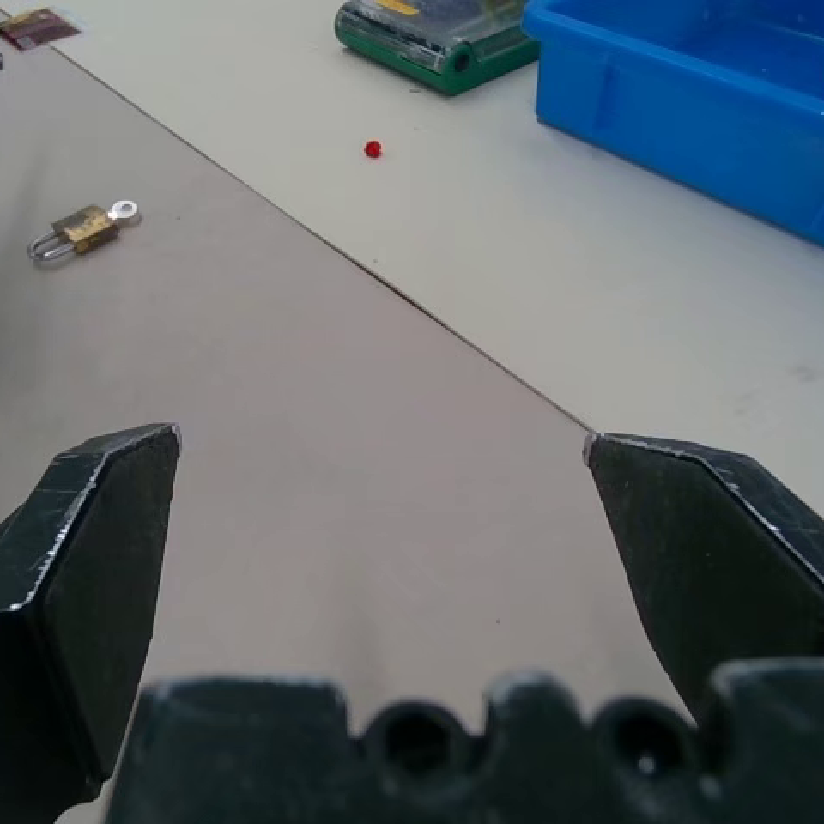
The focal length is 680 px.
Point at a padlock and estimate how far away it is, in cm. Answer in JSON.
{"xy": [91, 227], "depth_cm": 33.3}
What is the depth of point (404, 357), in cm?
28.2
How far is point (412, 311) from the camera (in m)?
0.30
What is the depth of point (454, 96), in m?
0.44
